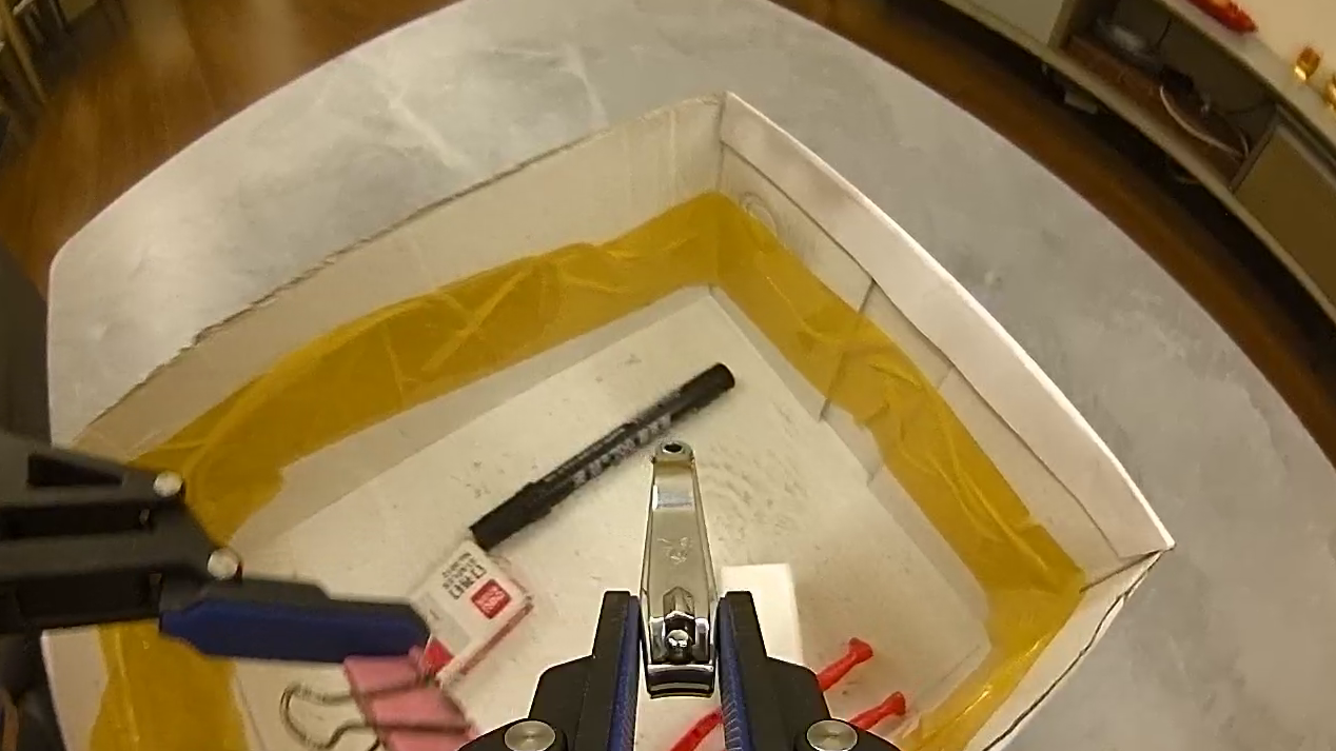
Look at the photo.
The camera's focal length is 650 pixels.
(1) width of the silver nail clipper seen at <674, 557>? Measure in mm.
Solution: 14 mm
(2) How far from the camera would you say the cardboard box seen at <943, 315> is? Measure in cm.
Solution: 19 cm
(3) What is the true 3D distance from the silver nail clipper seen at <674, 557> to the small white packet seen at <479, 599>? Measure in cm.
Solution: 14 cm
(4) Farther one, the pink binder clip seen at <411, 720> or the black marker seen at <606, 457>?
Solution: the black marker
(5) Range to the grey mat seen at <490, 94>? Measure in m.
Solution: 0.43 m
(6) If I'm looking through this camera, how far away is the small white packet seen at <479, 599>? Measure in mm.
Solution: 242 mm
